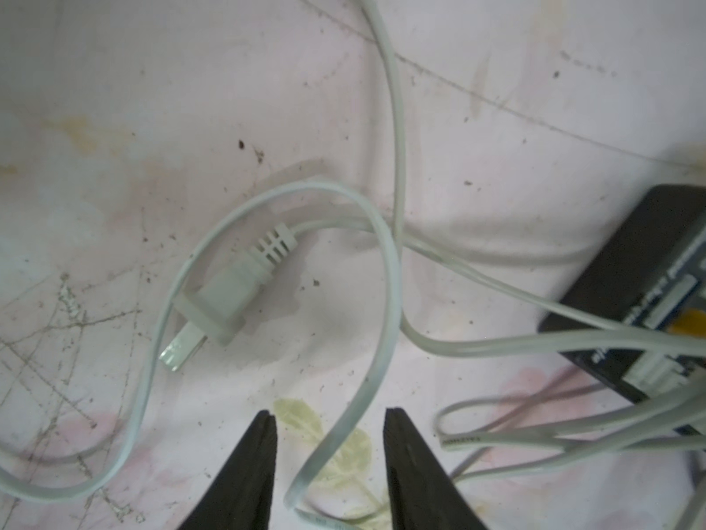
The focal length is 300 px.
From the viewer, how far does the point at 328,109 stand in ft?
0.302

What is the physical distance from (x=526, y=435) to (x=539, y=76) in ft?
0.442

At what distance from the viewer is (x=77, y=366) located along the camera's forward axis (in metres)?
0.103

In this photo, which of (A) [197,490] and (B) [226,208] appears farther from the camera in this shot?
(A) [197,490]

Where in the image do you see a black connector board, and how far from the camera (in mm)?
[668, 275], 106 mm

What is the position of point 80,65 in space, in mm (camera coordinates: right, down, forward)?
(-79, -54, 78)

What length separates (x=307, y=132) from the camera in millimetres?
93

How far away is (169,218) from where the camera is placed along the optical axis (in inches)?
3.68

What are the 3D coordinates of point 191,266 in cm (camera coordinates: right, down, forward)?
(-5.6, 0.1, 9.9)

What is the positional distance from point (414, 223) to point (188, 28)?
0.291ft

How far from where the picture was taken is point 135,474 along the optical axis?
11.9 cm

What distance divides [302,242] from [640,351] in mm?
125

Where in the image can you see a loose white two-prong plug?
(228, 294)

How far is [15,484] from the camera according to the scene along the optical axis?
0.112 meters

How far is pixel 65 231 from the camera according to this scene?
9.0 centimetres

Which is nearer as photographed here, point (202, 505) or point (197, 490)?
point (202, 505)

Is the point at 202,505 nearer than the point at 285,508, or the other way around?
the point at 202,505

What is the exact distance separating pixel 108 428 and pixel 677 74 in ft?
0.780

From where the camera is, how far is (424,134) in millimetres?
99
